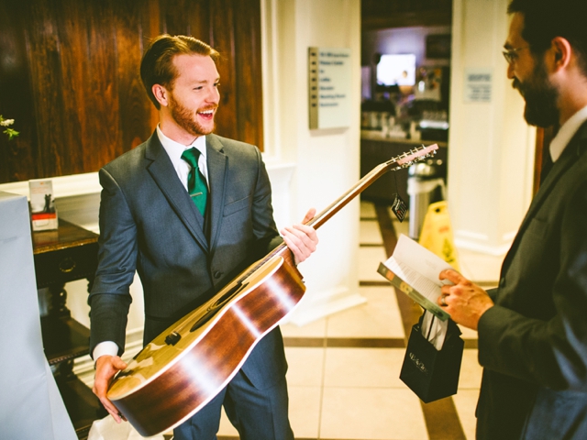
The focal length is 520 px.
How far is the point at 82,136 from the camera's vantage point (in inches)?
109

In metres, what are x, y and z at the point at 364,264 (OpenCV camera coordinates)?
(0.66, 0.41, 4.85)

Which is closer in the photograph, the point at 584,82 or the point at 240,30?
the point at 584,82

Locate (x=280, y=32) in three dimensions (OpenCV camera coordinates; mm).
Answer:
(-85, -1209, 3363)

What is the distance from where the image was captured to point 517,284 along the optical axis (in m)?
1.07

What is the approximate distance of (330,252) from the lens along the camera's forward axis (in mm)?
3723

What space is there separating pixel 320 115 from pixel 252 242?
197cm

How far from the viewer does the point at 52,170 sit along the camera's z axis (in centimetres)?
269

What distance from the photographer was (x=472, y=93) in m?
4.91

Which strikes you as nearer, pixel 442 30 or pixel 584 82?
pixel 584 82

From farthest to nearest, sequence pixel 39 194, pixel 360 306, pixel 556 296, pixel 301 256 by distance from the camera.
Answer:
pixel 360 306 > pixel 39 194 > pixel 301 256 > pixel 556 296

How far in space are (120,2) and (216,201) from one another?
184 centimetres

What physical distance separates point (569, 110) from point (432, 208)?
271 centimetres

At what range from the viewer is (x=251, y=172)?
1.63m

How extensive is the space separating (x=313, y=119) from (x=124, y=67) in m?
1.21

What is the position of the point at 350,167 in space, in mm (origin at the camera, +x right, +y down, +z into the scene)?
(412, -379, 3736)

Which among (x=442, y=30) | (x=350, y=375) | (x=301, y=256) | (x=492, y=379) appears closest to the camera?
(x=492, y=379)

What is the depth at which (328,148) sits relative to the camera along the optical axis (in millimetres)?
3604

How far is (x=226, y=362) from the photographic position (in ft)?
4.08

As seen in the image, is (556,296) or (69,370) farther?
(69,370)

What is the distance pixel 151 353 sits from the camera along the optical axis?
1.31m

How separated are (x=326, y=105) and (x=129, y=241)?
224cm

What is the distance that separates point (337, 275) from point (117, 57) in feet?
6.76
